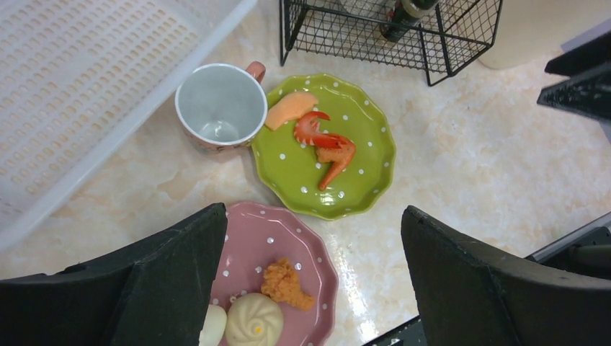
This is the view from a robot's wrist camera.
The answer for where the green plate near (289, 169) is vertically in the image relative to the white basket near (98, 57) is down.
Relative to the green plate near (289, 169), the white basket near (98, 57) is on the left in the image.
To reach the white basket near (98, 57), the pink plate near (270, 236) would have to move horizontally in the image, toward the left.
Looking at the image, the pink plate near (270, 236) is positioned relative to the white basket near (98, 57) in this vertical direction: down.
Toward the green plate near (289, 169), the mug must move in the image in this vertical direction: down.
If the white basket near (98, 57) were picked up and set down at the mug, it would have traveled across the image to the right.
